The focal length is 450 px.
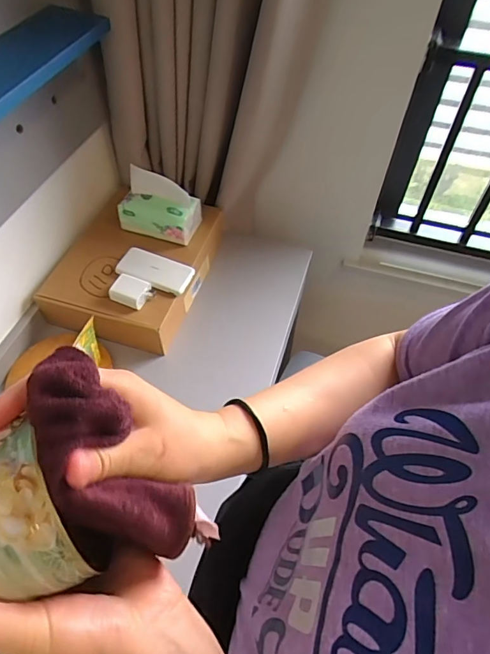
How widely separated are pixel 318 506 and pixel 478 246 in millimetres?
998

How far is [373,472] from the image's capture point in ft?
0.869

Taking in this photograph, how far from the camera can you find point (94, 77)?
0.844m

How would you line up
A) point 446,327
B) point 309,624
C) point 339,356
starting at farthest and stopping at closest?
point 339,356 → point 446,327 → point 309,624

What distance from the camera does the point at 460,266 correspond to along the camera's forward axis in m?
1.149

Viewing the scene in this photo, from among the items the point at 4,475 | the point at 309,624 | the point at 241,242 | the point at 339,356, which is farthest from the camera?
the point at 241,242

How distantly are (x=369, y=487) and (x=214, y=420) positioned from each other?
0.368ft

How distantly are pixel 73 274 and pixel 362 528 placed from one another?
79.1 cm

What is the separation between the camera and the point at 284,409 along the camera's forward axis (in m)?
0.351

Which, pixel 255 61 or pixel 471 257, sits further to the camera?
pixel 471 257

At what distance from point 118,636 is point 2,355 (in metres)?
0.738

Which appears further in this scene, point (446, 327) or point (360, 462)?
point (446, 327)

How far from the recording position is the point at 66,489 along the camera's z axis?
0.212m

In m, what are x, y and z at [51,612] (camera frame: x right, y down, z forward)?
(-0.094, 0.138, 0.220)

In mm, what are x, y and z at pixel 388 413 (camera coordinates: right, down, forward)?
(90, 54, 285)

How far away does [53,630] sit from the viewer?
21.6 centimetres

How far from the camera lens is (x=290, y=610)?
28.7cm

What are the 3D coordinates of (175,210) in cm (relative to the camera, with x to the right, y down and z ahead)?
(-13.9, -23.2, 89.3)

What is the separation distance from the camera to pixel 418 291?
4.022 ft

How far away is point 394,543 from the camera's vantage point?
23.6cm

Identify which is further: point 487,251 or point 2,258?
point 487,251

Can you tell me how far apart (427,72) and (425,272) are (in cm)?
51.7

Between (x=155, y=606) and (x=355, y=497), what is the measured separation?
0.127 meters
